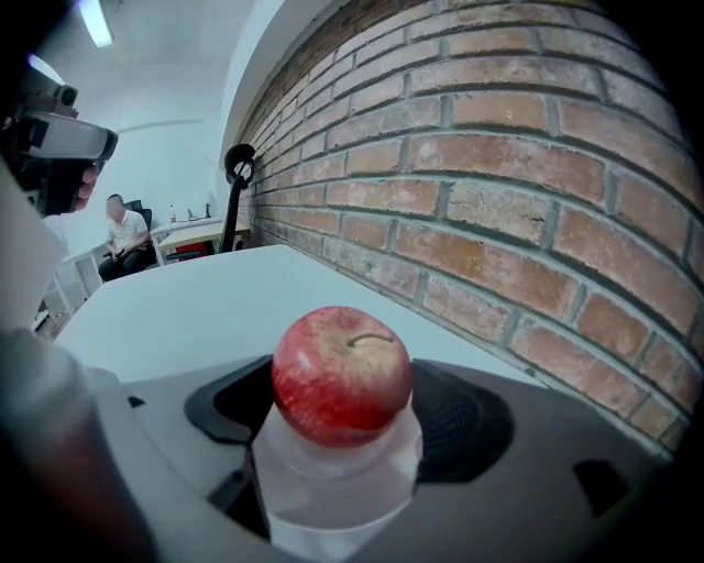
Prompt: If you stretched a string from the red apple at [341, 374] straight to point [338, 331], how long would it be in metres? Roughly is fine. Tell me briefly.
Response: approx 0.02 m

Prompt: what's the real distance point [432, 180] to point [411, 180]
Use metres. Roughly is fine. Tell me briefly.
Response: approx 0.03 m

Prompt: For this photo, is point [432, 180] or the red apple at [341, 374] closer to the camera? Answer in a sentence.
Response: Pretty sure it's the red apple at [341, 374].

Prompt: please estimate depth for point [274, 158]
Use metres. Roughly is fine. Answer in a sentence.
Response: I'd say 0.50 m.

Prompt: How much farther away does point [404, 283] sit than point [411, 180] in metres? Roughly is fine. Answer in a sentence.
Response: It's 0.05 m farther away.

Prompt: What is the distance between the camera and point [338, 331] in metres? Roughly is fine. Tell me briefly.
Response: 0.08 m, roughly.

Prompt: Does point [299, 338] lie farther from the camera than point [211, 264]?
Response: no

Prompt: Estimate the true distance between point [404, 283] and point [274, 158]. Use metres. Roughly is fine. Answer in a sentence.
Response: The distance is about 0.63 m.

